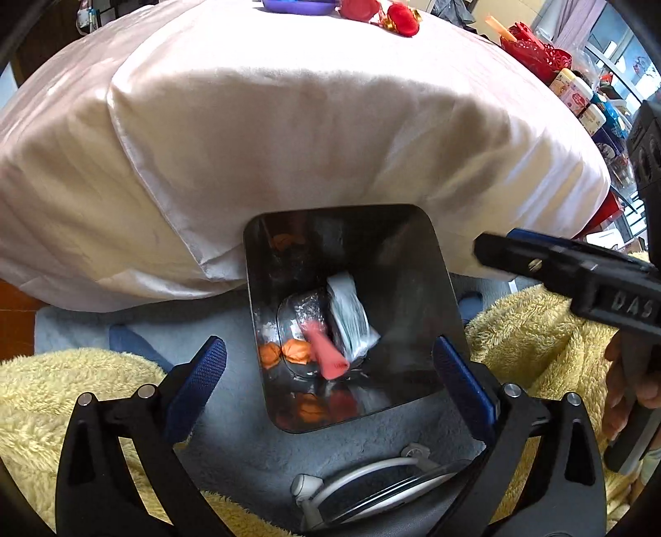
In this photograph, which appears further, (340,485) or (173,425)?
(340,485)

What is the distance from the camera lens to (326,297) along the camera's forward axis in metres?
0.409

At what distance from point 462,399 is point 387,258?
28.0cm

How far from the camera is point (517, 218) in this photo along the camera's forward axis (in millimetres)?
240

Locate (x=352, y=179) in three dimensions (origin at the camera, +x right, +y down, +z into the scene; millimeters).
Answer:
(16, -66, 184)

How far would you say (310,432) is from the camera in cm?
35.5

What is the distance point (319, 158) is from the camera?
15.2 centimetres

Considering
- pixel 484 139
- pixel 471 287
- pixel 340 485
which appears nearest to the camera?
pixel 484 139

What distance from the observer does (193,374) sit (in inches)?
3.01

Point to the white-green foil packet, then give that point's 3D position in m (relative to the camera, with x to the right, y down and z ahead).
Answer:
(349, 316), at (0.028, 0.078, 0.391)

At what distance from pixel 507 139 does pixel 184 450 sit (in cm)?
57.9

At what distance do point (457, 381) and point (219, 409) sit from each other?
1.309 ft

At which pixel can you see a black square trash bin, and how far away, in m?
(444, 272), 0.243 m

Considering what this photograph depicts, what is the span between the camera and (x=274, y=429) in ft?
1.139

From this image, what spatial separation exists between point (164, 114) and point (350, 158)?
117mm

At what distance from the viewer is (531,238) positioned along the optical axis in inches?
3.55

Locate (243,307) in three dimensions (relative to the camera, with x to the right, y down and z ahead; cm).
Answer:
(-14.8, 7.1, 40.9)

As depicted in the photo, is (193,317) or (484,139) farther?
(193,317)

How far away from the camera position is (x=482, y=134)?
0.136m

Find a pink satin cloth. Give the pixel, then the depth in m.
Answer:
[289,123], 0.120 m
